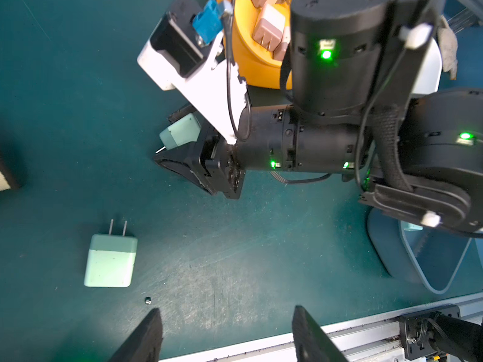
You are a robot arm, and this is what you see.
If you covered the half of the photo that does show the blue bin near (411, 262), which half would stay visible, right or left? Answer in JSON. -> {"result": "left"}
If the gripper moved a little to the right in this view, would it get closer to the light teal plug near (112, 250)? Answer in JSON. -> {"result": "no"}
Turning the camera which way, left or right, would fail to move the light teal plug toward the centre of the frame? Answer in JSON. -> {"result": "right"}
